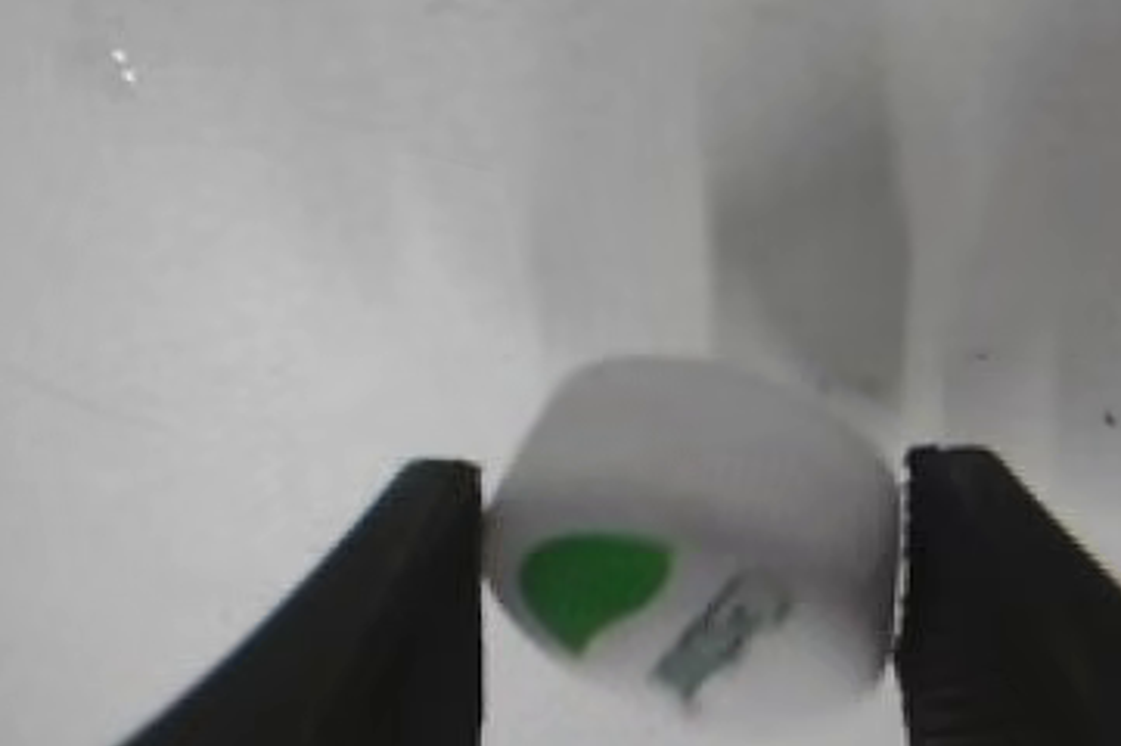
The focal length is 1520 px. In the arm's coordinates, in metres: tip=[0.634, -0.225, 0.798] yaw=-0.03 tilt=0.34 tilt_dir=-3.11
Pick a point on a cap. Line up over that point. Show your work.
Cap: at (697, 570)
Where the gripper would land: (694, 567)
Offset right in the image: about 0.005 m
Offset up in the image: about 0.009 m
Image right, in the arm's axes = (cos(yaw), sin(yaw)) = (cos(-0.03), sin(-0.03)) = (1.000, -0.030)
Image up, in the arm's axes = (-sin(yaw), cos(yaw)) = (0.030, 1.000)
Move = offset right * image right + offset up * image up = 0.005 * (1.000, -0.030) + 0.009 * (0.030, 1.000) = (0.005, 0.009) m
New position = tip + move = (0.634, -0.225) + (0.005, 0.009) = (0.639, -0.216) m
Distance to move = sqrt(0.005^2 + 0.009^2) = 0.010 m
Lined up before moving (within 0.02 m)? 0.010 < 0.02, so yes
